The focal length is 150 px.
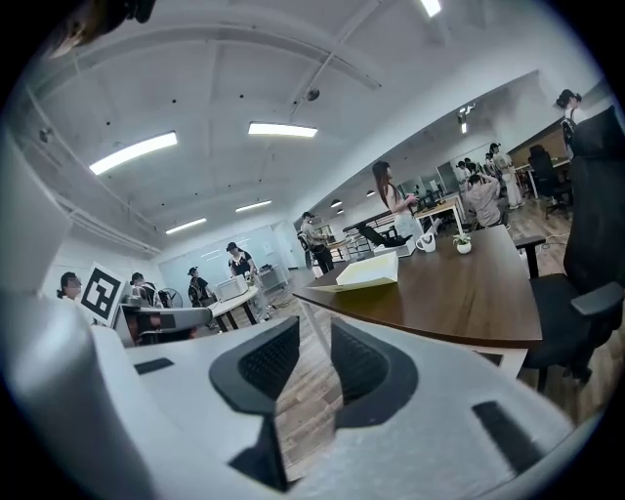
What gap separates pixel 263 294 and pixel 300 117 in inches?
144.82

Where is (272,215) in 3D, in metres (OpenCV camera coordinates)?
(-1.698, -1.266, 5.853)

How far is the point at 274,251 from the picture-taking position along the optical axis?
222.38 inches

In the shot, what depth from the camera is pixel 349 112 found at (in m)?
2.592

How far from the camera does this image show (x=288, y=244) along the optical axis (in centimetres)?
593.6

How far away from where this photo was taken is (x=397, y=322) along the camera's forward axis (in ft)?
1.174

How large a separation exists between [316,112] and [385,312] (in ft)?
12.110

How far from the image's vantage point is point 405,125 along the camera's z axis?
1.941m

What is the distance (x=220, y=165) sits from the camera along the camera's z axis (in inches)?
126.07

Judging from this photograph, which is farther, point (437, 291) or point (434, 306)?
point (437, 291)

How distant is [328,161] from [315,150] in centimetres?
57.5

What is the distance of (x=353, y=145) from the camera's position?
9.749ft

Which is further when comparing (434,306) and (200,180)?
(200,180)

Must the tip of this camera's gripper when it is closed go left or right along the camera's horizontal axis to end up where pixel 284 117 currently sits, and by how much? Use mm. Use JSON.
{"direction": "left", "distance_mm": 620}

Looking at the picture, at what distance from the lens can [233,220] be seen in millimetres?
5140

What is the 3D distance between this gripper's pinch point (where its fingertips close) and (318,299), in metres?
0.719

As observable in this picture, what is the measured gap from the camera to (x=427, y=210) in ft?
7.949

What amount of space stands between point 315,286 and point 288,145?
3967mm

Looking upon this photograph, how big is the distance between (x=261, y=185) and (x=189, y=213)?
2872 mm

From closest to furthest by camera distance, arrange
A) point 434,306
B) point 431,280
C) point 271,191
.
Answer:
1. point 434,306
2. point 431,280
3. point 271,191

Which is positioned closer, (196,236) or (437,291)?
(437,291)

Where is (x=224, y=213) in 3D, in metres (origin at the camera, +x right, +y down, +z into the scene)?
(-3.404, -1.234, 4.976)

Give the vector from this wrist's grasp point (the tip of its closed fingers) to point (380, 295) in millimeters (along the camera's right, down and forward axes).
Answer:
(277, 149, 444)

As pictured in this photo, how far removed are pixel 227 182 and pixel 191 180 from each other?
1113 mm

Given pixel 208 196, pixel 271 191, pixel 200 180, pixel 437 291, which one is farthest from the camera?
pixel 271 191

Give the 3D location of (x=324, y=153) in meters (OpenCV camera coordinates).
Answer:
(0.293, -2.565, 3.682)

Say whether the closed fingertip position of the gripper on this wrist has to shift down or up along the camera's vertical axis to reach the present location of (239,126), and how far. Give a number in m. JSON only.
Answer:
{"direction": "up", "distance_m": 2.494}
